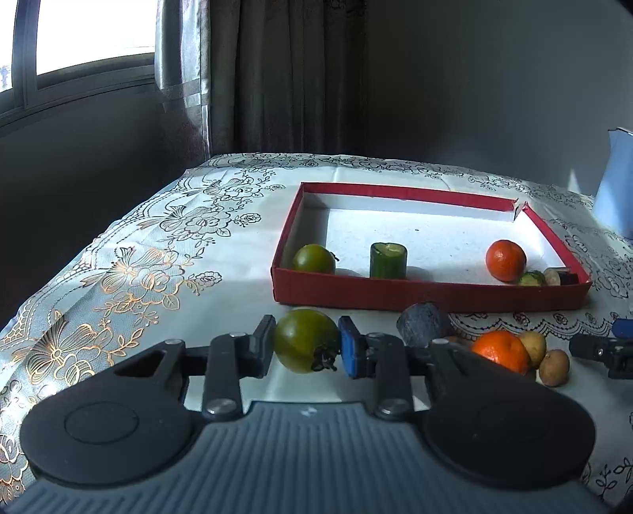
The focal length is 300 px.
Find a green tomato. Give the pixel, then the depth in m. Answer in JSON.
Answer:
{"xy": [305, 339], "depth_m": 0.129}

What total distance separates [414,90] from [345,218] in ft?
3.462

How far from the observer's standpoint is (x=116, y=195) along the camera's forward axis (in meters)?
0.630

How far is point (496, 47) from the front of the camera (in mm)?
797

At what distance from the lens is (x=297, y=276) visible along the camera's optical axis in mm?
210

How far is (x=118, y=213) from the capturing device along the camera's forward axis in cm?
64.9

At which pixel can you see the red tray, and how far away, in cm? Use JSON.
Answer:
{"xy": [427, 295], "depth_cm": 20.5}

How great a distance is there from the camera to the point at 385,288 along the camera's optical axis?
20.5 centimetres

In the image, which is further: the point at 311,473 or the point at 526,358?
the point at 526,358

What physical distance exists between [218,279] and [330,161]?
40.5 cm

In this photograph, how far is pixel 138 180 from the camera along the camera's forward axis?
670 mm

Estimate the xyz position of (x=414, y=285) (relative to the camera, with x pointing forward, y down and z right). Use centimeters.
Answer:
(20.1, 2.5, 7.6)

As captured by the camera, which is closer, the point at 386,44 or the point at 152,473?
the point at 152,473

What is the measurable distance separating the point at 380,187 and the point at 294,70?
63.2cm

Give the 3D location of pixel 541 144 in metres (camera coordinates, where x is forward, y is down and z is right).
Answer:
(0.859, -0.432, 0.949)

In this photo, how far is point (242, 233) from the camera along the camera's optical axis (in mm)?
325

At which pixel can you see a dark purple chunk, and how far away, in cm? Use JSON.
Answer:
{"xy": [422, 329], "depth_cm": 17.1}

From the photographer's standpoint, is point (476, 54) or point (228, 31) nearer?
point (228, 31)

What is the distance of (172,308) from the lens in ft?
0.724

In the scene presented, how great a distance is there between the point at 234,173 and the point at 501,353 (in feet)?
1.578
